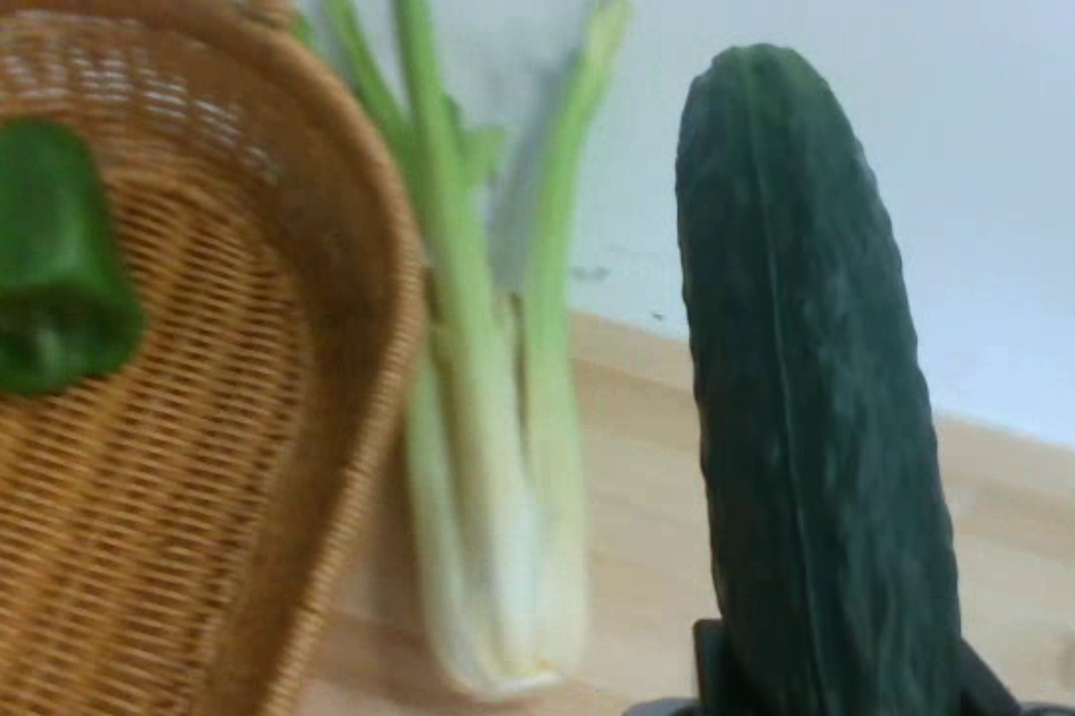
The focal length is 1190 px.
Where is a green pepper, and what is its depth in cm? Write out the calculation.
Position in the image: (62, 256)
Edges: (72, 132), (72, 386)
Apparent span = 386 - 132 = 254 px
Actual span ≈ 8.6 cm
Distance = focal length · actual span / apparent span = 1190 · 8.6 / 254 = 40.3 cm
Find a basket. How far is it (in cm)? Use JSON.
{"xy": [217, 591], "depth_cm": 40.7}
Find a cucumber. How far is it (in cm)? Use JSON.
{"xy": [820, 431], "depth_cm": 13.9}
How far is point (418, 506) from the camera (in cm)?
40.1
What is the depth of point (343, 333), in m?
0.425
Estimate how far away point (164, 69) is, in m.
0.427
